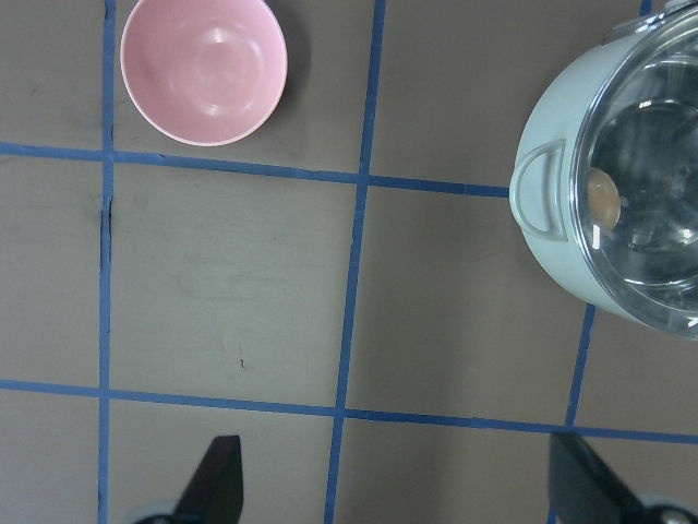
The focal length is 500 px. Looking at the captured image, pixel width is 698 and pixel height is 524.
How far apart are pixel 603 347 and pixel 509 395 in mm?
106

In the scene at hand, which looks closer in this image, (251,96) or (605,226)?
(605,226)

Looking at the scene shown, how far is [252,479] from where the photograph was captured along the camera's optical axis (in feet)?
1.743

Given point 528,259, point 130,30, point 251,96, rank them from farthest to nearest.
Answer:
point 528,259 → point 251,96 → point 130,30

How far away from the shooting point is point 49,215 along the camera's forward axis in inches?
18.91

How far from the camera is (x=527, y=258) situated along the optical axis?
494 mm

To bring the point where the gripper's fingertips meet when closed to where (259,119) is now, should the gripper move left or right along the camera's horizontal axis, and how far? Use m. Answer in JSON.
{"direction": "left", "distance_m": 0.093}

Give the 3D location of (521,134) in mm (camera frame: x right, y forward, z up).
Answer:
(158, 473, 118)

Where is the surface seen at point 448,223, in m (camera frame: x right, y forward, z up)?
(0.092, 0.487, 0.036)

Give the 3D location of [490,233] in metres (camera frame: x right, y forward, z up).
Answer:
(0.132, 0.489, 0.027)

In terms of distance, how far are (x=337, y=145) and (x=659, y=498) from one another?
505 mm

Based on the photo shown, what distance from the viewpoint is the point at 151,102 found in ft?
1.396

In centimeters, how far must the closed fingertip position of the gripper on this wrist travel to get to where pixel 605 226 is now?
33.2

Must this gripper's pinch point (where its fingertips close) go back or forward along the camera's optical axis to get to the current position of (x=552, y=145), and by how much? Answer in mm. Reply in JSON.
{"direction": "forward", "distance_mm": 213}

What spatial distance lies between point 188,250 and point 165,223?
33 millimetres

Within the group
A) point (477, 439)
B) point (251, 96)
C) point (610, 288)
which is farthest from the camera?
point (477, 439)

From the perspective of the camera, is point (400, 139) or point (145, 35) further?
point (400, 139)

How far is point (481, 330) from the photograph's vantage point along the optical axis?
506 millimetres

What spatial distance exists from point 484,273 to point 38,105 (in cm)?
44.8

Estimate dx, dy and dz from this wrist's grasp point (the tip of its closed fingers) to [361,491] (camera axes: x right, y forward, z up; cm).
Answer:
(-0.4, 37.5, -18.6)

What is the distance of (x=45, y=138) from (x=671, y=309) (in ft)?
1.841

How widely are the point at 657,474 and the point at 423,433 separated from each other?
10.09 inches

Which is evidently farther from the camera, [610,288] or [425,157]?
[425,157]

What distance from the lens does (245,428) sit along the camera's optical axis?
1.710 feet

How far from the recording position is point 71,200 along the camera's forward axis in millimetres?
478

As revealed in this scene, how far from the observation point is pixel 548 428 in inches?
20.69

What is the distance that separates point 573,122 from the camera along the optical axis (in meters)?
0.364
